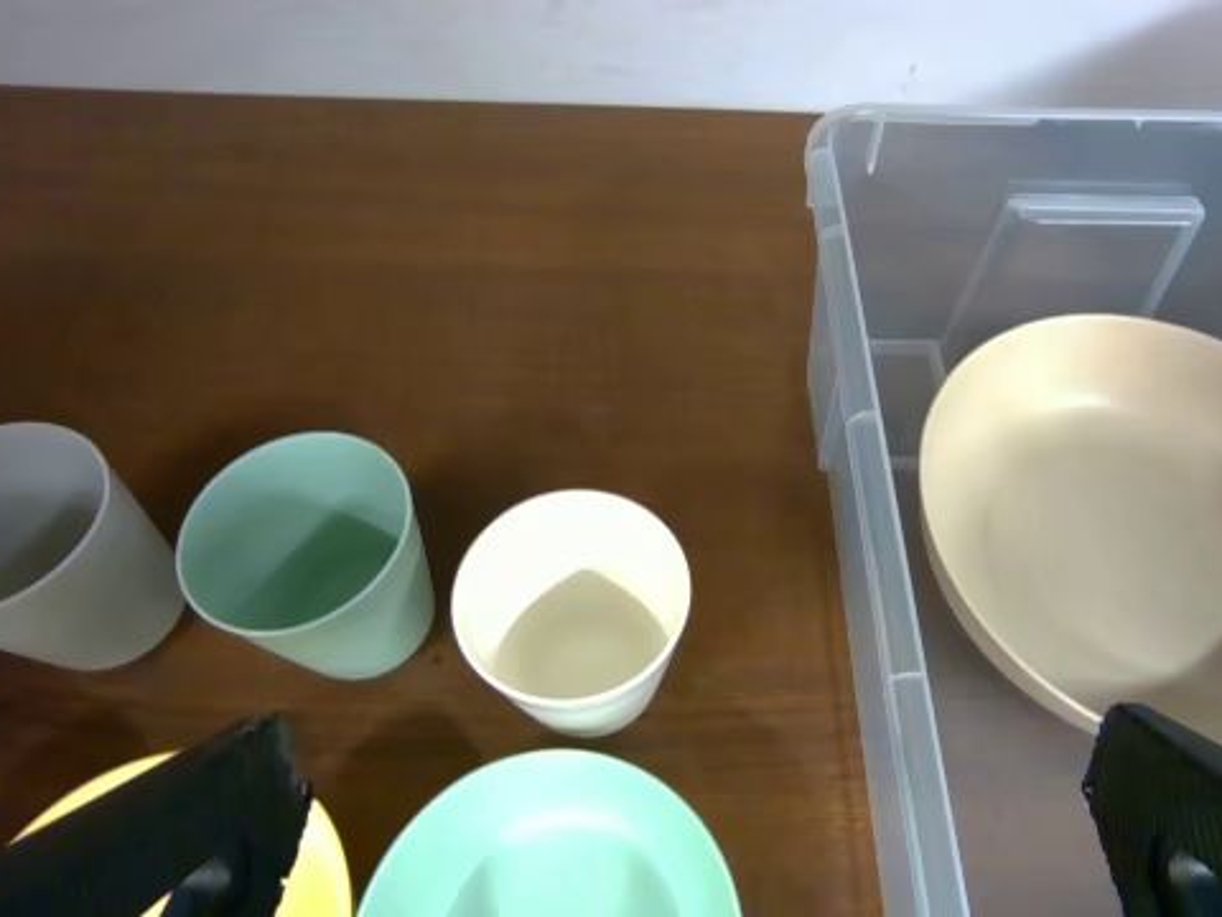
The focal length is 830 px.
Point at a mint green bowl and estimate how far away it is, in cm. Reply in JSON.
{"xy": [558, 836], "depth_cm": 30.3}
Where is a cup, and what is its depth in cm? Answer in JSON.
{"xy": [576, 576], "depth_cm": 33.6}
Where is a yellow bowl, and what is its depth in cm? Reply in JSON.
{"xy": [322, 882], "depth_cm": 28.3}
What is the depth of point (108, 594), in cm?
29.4
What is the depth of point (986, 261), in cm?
38.5
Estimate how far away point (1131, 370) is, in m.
0.379
